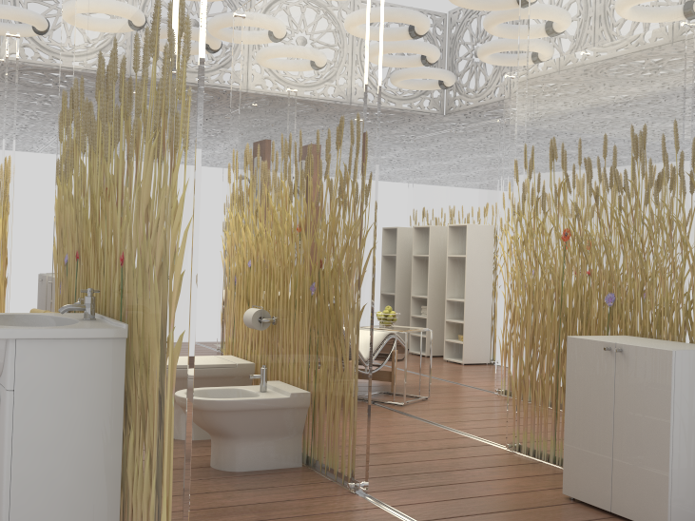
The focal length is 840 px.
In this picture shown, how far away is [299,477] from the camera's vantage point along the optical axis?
4.00 meters

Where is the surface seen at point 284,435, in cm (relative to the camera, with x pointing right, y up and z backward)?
(-31, -87, -418)

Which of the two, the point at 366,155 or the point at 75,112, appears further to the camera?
the point at 366,155

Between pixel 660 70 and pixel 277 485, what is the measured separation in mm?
2574

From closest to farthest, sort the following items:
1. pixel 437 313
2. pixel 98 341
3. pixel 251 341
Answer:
pixel 98 341, pixel 251 341, pixel 437 313

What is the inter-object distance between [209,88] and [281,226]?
4.61 m

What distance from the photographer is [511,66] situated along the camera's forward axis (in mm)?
8270

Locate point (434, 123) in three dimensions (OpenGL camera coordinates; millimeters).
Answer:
(1069, 1703, -10481)

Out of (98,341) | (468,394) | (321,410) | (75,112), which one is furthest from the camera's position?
(468,394)

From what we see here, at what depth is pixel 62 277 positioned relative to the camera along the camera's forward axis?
11.0 feet

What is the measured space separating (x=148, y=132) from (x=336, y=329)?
76.5 inches

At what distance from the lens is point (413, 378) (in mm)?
7641

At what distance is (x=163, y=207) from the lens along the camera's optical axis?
6.64ft

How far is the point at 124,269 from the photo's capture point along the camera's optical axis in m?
2.38

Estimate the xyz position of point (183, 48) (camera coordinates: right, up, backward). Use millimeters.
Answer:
(-404, 519, -2051)

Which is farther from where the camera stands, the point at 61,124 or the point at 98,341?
the point at 61,124

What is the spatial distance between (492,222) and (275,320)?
493 centimetres

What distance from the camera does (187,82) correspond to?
6.95 feet

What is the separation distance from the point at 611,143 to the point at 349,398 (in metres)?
1.78

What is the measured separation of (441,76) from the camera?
8.92 meters

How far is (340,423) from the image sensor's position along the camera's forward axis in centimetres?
387

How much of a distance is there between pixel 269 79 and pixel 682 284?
2.45 meters

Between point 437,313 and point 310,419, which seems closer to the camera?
point 310,419
